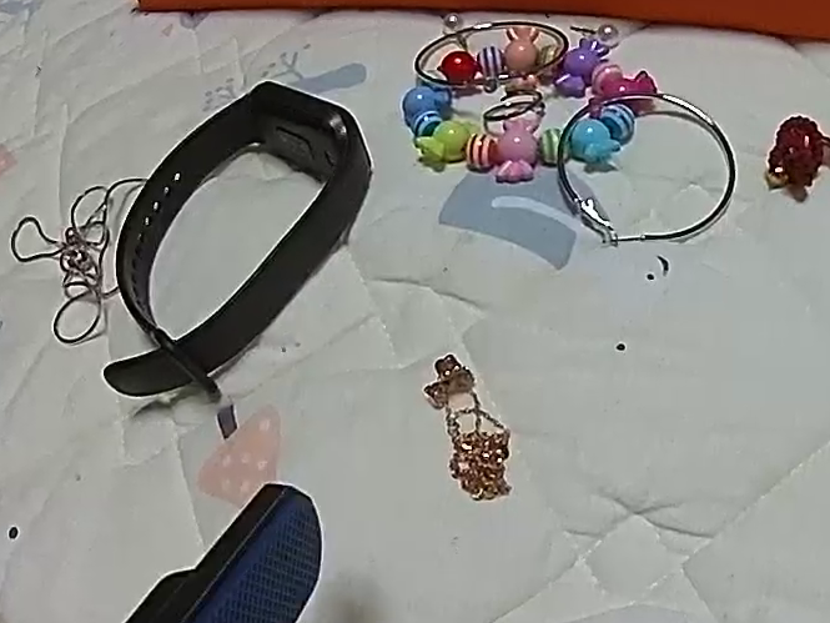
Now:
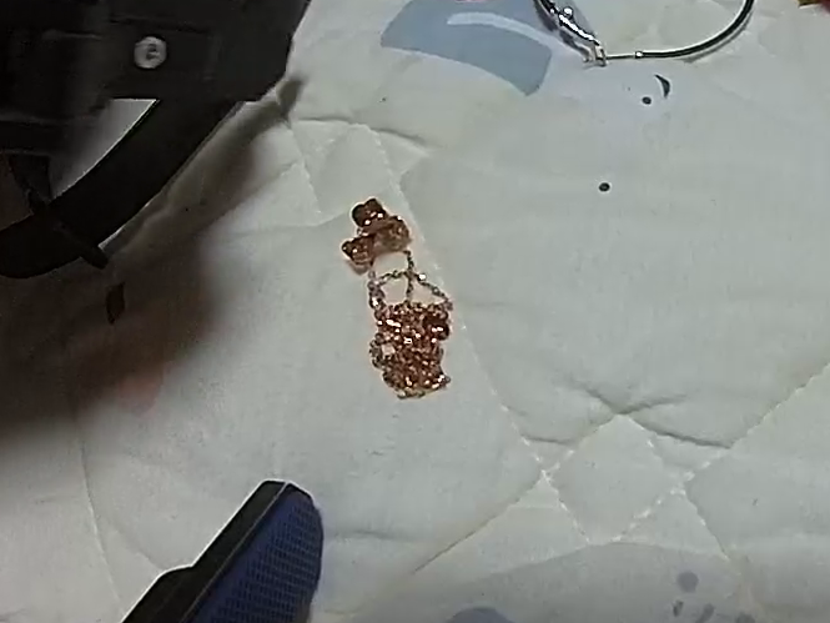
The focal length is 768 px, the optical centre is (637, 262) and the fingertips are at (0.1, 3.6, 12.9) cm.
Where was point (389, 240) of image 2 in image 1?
[460, 384]
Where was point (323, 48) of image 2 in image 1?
[392, 221]
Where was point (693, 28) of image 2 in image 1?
[685, 212]
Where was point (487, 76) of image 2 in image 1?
[526, 254]
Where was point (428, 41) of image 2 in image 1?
[478, 221]
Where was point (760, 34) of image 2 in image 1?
[737, 217]
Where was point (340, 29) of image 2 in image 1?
[404, 204]
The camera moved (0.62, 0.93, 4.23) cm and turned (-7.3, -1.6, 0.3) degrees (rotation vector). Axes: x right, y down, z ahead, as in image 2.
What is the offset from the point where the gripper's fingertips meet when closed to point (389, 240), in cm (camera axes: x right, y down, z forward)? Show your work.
Match in image 1: (460, 384)
Lens distortion: small
With the camera's turn undone = (460, 384) rotated by (7.3, 1.6, -0.3) degrees = (485, 286)
Shift in x = 485 - 389 = 96 px
Pixels from centre = 485 - 637 = -152 px
Depth = (focal length · move right - pixels from centre · move ahead) / shift = (768 · 0.62 - (-152) · 4.23) / 96 = (476.16 - (-642.96)) / 96 = 1119.12 / 96 = 11.7 cm
Right of the camera = (x - centre x) · depth / focal length = (389 - 637) · 11.7 / 768 = -3.8 cm
Down from the camera = (y - centre y) · depth / focal length = (240 - 262) · 11.7 / 768 = -0.3 cm
From the fingertips = (right, down, depth) - fingertips = (-3.8, -0.3, 11.7) - (0.1, 3.6, 12.9) = (-3.9, -3.9, -1.2) cm
Would the fingertips close on that exact spot? no
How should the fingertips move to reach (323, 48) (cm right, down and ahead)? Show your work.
Match in image 1: (392, 221)
Lens distortion: too large to triangulate
Depth ≈ 14.3 cm
Right of the camera ≈ -6.4 cm
Down from the camera ≈ -4.4 cm
From the fingertips = (right, down, depth) - fingertips = (-6.4, -4.4, 14.3) - (0.1, 3.6, 12.9) = (-6.5, -8.0, 1.4) cm
Would the fingertips close on that exact spot? no
